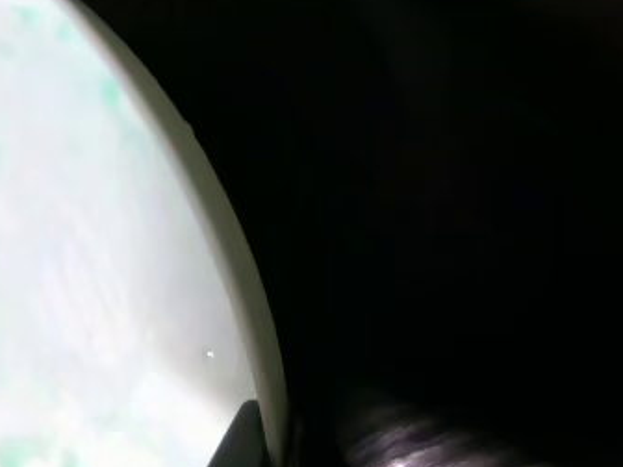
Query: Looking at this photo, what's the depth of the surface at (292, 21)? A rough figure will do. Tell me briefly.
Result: Looking through the camera, the surface at (292, 21) is about 112 millimetres away.
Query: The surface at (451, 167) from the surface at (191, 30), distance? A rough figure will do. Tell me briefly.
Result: A string stretched from the surface at (451, 167) to the surface at (191, 30) would measure 58 millimetres.
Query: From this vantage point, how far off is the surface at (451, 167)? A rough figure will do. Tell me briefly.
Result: In camera coordinates, the surface at (451, 167) has a depth of 104 millimetres.
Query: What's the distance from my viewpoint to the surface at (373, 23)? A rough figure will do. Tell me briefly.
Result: The depth of the surface at (373, 23) is 107 millimetres.
